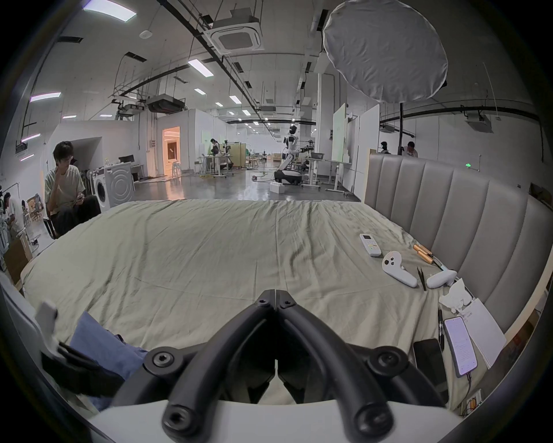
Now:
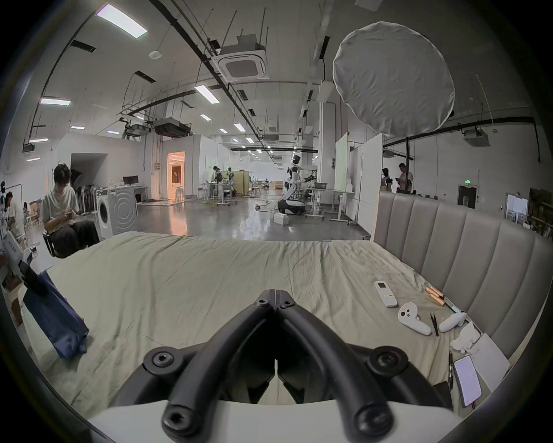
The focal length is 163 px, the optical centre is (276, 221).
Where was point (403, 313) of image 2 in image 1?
[386, 261]
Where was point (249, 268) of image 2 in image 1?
[237, 220]
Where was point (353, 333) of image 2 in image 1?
[333, 275]
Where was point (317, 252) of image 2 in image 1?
[306, 208]
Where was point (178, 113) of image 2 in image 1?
[171, 89]
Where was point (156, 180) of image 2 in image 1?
[152, 158]
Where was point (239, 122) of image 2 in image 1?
[234, 94]
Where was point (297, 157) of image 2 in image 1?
[294, 128]
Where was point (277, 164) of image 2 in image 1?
[275, 136]
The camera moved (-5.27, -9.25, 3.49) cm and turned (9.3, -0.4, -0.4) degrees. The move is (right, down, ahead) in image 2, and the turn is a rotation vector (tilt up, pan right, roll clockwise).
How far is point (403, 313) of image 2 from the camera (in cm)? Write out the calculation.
Same point in image 1: (386, 261)
Lens distortion: too large to triangulate
Estimated depth ≈ 34.3 cm
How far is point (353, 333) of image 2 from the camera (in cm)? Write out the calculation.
Same point in image 1: (333, 275)
Lens distortion: too large to triangulate
Estimated depth ≈ 33.8 cm
